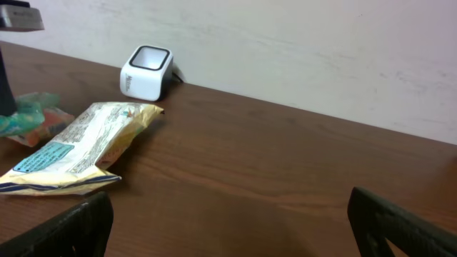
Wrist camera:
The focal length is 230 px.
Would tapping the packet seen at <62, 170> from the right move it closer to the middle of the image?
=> no
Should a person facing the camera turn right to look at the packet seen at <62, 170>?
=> yes
